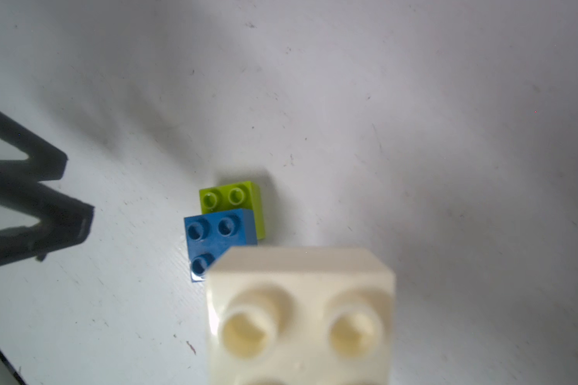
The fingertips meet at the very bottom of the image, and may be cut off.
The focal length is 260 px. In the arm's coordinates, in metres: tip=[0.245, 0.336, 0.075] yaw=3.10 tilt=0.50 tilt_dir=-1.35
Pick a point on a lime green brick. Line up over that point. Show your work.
Lime green brick: at (235, 195)
Where the gripper would land: (307, 317)
Error right in the image ≈ -0.039 m
Error up in the image ≈ 0.068 m
Image right, in the arm's axes = (cos(yaw), sin(yaw)) = (cos(3.10), sin(3.10)) = (-0.999, 0.042)
Image up, in the arm's axes = (-sin(yaw), cos(yaw)) = (-0.042, -0.999)
Move = error right × image right + error up × image up = -0.039 × (-0.999, 0.042) + 0.068 × (-0.042, -0.999) = (0.036, -0.070) m
Goal = tip + move = (0.245, 0.336) + (0.036, -0.070) = (0.281, 0.266) m
Length of the move = √(0.036² + (-0.070)²) = 0.079 m
Lined up before the move (within 0.02 m)? 0.079 ≥ 0.02, so no
